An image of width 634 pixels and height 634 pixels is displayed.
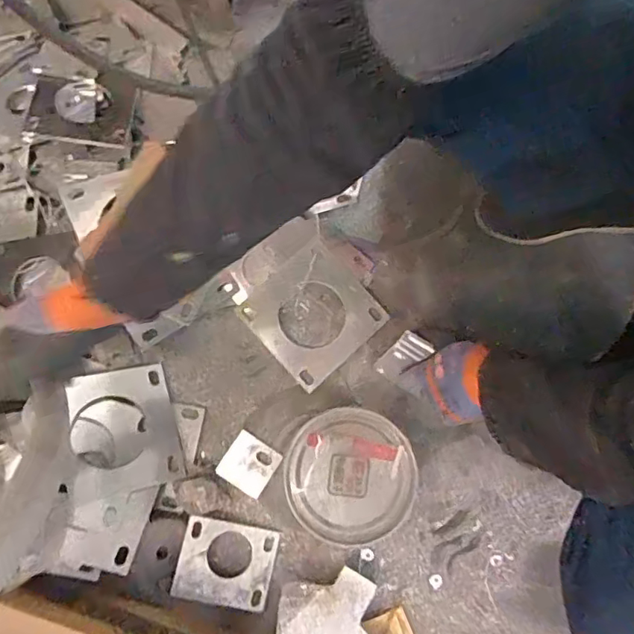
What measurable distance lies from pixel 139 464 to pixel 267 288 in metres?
0.293

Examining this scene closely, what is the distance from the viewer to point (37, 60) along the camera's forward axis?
0.804 meters

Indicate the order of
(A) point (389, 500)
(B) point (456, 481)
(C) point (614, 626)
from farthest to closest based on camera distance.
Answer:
(B) point (456, 481) → (A) point (389, 500) → (C) point (614, 626)

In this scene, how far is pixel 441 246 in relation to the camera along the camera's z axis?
803 millimetres

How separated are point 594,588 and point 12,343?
0.701 metres

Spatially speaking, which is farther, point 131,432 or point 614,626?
point 131,432

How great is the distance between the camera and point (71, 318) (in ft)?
1.436

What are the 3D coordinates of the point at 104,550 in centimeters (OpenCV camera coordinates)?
(-25.6, 28.1, 65.0)

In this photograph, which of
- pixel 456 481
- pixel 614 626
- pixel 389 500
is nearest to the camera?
pixel 614 626

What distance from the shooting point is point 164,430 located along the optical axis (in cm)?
73.7

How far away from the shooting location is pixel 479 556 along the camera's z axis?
28.65 inches

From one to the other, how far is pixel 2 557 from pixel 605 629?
19.29 inches

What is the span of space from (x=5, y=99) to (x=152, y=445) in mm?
548

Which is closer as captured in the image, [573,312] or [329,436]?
[329,436]

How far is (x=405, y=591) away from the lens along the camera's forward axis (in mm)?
715

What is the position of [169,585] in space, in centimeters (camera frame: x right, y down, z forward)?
(-18.9, 34.3, 69.2)

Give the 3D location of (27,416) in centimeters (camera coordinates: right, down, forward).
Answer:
(-35.9, 12.4, 67.0)

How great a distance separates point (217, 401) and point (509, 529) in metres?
0.437

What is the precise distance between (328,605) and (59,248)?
58.5 centimetres

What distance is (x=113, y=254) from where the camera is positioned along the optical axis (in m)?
0.427

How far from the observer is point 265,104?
373mm

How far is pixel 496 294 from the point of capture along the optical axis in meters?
0.804

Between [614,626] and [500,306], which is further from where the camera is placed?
[500,306]
